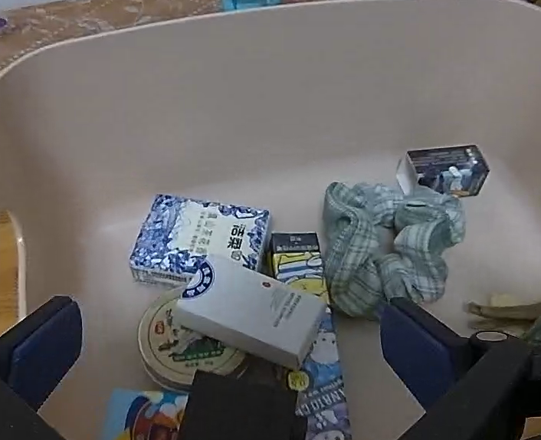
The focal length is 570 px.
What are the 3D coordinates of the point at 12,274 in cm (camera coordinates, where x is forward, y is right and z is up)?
(29.0, -14.0, -3.2)

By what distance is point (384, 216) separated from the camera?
277 mm

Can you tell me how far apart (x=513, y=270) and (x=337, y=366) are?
13.0cm

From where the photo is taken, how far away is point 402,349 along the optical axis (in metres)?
0.132

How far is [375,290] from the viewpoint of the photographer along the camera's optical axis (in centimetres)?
27.1

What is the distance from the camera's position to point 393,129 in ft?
1.070

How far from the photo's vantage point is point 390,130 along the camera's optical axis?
1.067 feet

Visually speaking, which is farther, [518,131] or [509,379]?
[518,131]

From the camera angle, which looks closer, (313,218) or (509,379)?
(509,379)

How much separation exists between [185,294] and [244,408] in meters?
0.071

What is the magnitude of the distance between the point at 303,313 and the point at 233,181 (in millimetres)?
107

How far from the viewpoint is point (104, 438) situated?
0.222m

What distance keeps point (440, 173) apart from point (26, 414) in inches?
11.11

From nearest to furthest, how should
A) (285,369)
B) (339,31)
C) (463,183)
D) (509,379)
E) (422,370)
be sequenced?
(509,379), (422,370), (285,369), (339,31), (463,183)

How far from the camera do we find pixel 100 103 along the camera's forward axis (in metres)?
0.257

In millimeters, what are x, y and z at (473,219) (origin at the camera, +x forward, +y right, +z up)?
(325, 121, -1)

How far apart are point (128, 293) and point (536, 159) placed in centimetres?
24.3

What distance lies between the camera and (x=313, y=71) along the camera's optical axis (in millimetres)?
282

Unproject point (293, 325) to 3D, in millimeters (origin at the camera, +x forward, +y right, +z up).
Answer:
(235, 10, -44)

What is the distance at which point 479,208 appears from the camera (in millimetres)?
331

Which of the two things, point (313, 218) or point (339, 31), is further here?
point (313, 218)

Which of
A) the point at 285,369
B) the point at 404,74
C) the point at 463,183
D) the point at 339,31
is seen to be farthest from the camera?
the point at 463,183

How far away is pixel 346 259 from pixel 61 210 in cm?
14.5
